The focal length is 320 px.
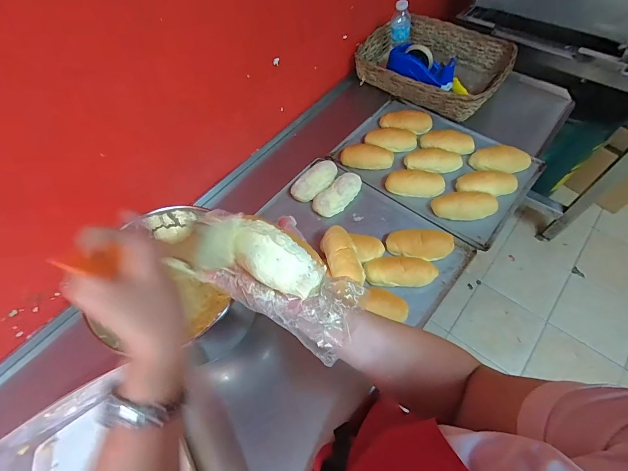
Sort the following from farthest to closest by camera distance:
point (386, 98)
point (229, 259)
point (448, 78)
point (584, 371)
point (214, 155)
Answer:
1. point (584, 371)
2. point (386, 98)
3. point (448, 78)
4. point (214, 155)
5. point (229, 259)

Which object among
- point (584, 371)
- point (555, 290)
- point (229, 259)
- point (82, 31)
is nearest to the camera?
point (229, 259)

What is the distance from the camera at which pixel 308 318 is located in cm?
37.1

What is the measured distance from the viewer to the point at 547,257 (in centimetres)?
153.4

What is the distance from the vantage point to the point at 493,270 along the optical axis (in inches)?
59.45

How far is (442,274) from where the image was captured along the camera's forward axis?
2.257ft

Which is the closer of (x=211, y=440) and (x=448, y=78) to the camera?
(x=211, y=440)

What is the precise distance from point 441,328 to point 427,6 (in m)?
1.304

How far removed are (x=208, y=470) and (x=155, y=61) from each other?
2.466 ft

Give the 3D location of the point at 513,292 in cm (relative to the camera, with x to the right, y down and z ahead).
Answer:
(89.7, 25.6, 145.2)

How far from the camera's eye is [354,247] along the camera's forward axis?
0.666m

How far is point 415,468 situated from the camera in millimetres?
233

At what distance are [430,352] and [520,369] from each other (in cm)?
122.1

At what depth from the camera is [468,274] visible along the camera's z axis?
148.8cm

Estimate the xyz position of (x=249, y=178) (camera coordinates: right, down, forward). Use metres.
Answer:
(-0.194, -0.172, 0.973)

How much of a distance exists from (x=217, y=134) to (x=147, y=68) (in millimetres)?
197

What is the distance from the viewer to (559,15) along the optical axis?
107.9 cm

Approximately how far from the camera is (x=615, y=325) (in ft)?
4.356

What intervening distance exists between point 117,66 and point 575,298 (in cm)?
181.1

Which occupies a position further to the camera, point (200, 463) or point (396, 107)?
point (396, 107)

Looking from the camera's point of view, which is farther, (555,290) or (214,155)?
(555,290)

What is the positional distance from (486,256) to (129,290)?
5.292ft

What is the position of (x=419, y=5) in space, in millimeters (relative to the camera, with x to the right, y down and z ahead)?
(408, -885, 1246)
